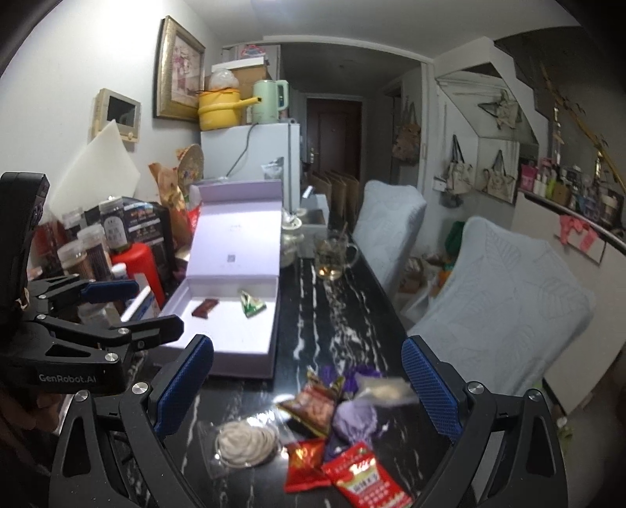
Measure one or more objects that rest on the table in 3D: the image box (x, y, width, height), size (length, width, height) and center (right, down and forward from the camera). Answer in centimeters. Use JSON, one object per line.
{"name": "purple wrapped candy", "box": [332, 401, 46, 46], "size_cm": [6.1, 5.4, 3.5], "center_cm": [5.4, 21.7, 25.0]}
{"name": "brown snack packet", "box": [277, 370, 68, 67], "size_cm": [6.8, 6.7, 5.4], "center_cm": [-0.3, 19.8, 26.8]}

